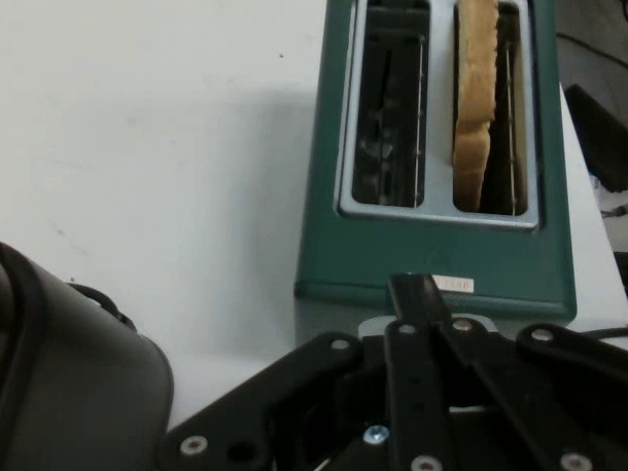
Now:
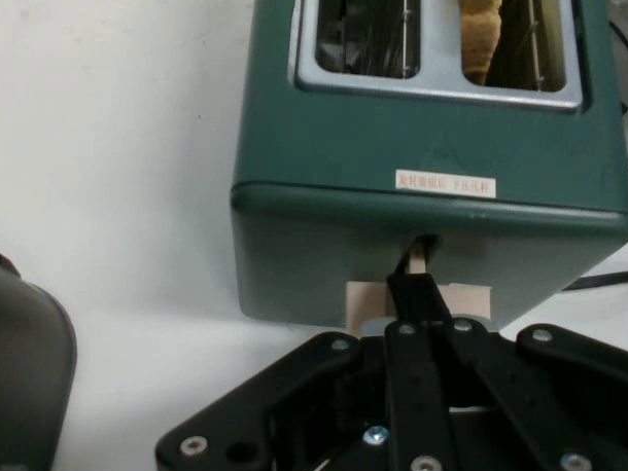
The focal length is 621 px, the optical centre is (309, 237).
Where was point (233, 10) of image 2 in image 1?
[293, 113]
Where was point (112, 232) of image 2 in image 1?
[201, 294]
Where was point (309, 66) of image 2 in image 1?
[347, 198]
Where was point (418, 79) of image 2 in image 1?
[422, 208]
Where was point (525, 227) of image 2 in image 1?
[495, 313]
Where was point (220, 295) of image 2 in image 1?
[283, 344]
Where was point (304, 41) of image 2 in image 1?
[344, 182]
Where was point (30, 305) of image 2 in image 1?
[149, 355]
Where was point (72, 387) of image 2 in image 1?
[172, 414]
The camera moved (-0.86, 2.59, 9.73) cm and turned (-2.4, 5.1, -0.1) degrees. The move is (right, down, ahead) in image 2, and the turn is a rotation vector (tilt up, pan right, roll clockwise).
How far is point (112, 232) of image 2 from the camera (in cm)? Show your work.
In image 1: (201, 294)
Lens distortion: small
With the camera's turn undone = (201, 294) rotated by (2.4, -5.1, 0.1) degrees = (143, 268)
Parallax in y = 268 - 232 = 36 px
Pixels from centre = 268 - 237 = 31 px
Depth = (focal length · move down - pixels from centre · move ahead) / parallax = (621 · 2.59 - 31 · 9.73) / 36 = (1608.39 - 301.63) / 36 = 1306.76 / 36 = 36.3 cm
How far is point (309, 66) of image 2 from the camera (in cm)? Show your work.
In image 1: (347, 198)
Lens distortion: small
With the camera's turn undone = (347, 198) rotated by (2.4, -5.1, 0.1) degrees = (292, 172)
Parallax in y = 172 - 66 = 106 px
Pixels from centre = 172 - 237 = -65 px
Depth = (focal length · move down - pixels from centre · move ahead) / parallax = (621 · 2.59 - (-65) · 9.73) / 106 = (1608.39 - (-632.45)) / 106 = 2240.84 / 106 = 21.1 cm
